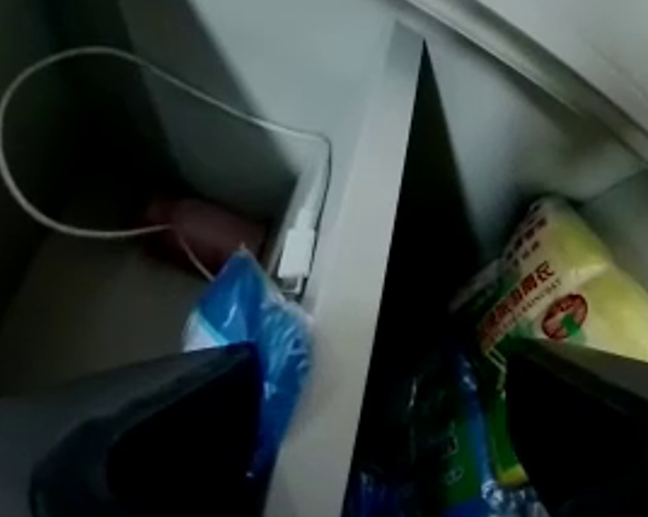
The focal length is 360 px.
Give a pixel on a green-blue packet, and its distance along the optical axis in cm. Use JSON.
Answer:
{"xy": [438, 472], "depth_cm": 27.0}

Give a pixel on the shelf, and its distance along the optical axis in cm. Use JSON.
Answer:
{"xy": [346, 339], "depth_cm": 9.8}

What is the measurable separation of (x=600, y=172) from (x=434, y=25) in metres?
0.17

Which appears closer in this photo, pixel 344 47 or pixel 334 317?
pixel 334 317

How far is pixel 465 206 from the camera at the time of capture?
302mm

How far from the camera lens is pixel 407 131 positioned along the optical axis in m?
0.13

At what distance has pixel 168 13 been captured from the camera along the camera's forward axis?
0.19 metres

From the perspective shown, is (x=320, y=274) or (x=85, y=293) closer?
(x=320, y=274)

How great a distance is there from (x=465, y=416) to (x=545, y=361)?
226 millimetres

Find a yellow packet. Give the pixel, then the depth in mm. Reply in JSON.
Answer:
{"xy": [588, 286], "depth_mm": 183}

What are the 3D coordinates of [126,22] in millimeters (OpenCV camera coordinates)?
(-141, -152, 207)

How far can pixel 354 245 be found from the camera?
0.11 m

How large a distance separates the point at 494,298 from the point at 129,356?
36.8 cm

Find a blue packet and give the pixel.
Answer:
(247, 332)

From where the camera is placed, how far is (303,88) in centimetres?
22.6

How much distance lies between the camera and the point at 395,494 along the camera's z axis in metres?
0.30

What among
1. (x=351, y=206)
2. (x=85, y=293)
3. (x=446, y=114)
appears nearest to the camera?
(x=351, y=206)

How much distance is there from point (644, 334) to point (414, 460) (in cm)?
22.7

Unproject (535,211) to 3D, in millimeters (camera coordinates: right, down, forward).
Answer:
(159, -31, 246)

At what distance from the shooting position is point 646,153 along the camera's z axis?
0.15 metres

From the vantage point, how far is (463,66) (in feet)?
0.58
